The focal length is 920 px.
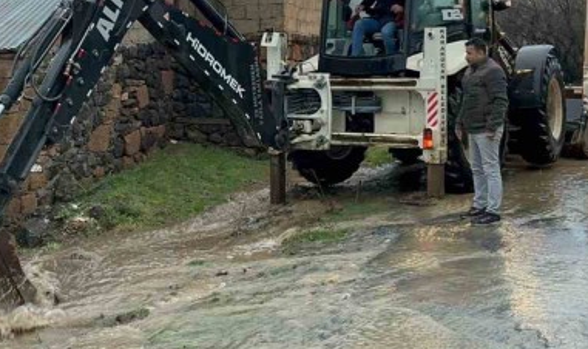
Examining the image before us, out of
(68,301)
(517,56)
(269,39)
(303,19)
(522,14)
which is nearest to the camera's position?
(68,301)

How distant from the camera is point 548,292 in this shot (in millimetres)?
6748

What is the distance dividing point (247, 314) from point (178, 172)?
6941mm

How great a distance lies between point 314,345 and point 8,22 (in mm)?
7352

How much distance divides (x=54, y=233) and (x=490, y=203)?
16.4 ft

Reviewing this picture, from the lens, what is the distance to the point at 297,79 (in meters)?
10.5

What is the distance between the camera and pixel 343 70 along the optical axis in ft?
34.9

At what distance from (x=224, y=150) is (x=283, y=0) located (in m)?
2.60

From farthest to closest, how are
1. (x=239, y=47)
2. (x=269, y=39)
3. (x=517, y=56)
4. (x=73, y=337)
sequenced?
(x=517, y=56) → (x=269, y=39) → (x=239, y=47) → (x=73, y=337)

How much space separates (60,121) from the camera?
700 cm

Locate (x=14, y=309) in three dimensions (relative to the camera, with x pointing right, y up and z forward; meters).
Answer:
(-2.06, -0.99, 6.78)

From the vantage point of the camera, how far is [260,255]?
29.2 feet

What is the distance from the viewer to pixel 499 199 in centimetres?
934

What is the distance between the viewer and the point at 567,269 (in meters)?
7.43

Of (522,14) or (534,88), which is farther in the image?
(522,14)

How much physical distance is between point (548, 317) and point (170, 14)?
4.17m

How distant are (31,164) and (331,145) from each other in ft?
14.8

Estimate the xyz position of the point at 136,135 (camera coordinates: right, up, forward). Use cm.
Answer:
(-231, 58, 1343)

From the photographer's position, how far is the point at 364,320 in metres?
6.21

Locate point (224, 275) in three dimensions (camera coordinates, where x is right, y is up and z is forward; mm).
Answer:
(-606, -876, 8048)

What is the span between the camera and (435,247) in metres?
8.34

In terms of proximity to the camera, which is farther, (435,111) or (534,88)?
(534,88)

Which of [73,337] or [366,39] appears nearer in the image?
[73,337]
